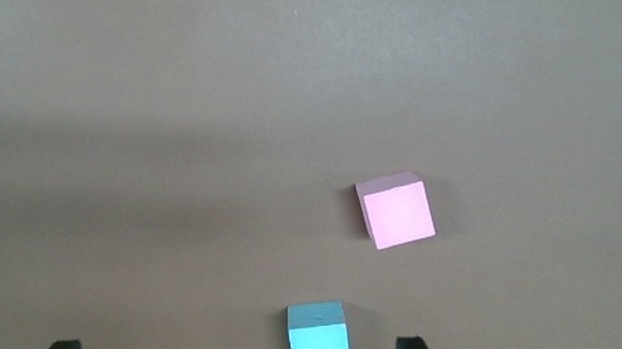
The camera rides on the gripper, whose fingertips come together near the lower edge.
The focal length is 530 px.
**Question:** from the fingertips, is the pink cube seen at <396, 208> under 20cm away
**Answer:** No

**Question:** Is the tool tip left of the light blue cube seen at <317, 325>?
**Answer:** Yes

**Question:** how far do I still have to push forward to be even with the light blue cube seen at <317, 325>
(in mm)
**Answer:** Close to 387mm.

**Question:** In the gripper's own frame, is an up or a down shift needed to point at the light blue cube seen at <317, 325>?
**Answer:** It's down.

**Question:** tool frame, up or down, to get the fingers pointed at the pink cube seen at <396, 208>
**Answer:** Go down.

